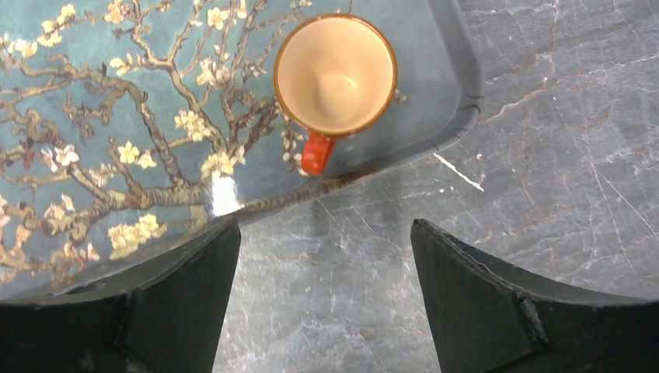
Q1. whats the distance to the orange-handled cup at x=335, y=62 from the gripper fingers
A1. 3.3 inches

